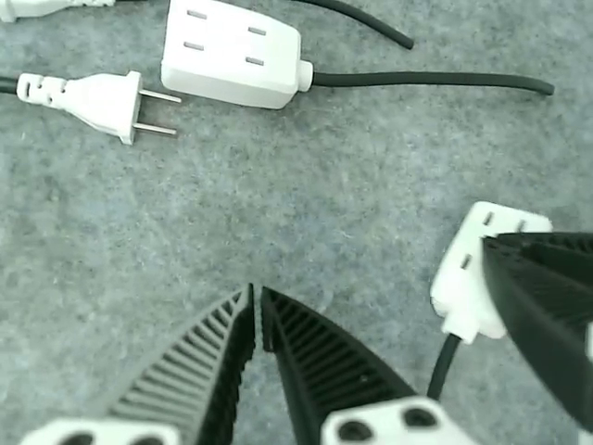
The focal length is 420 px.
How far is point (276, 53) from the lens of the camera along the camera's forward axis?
0.503 ft

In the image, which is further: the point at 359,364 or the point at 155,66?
the point at 155,66

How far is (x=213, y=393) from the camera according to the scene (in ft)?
0.271

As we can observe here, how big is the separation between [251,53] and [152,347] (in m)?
0.110

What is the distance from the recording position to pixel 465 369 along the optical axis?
17.6cm

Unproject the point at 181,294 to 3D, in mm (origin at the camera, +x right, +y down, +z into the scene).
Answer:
(-41, 26, 152)

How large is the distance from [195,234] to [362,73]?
99 millimetres

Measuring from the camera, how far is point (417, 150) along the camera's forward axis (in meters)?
0.186

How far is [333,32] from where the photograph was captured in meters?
0.183

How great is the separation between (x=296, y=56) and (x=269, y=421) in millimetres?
135

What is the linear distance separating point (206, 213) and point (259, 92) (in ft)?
0.162

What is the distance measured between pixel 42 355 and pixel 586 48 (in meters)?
0.286

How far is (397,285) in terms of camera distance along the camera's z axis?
174mm

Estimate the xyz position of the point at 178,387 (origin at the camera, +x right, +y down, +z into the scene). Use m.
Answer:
(-0.023, 0.033, 0.084)

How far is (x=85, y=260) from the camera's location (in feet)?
0.477

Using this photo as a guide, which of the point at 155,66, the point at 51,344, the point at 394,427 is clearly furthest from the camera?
the point at 155,66

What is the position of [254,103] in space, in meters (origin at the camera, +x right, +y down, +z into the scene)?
(-0.016, -0.047, 0.163)

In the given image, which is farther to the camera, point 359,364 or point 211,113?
point 211,113

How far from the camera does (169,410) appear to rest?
0.256ft

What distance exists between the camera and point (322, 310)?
16.4 centimetres

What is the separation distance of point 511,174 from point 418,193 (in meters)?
0.050

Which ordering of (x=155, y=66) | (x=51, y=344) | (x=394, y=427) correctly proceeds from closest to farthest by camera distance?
1. (x=394, y=427)
2. (x=51, y=344)
3. (x=155, y=66)

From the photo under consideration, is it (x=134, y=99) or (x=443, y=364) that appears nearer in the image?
(x=134, y=99)
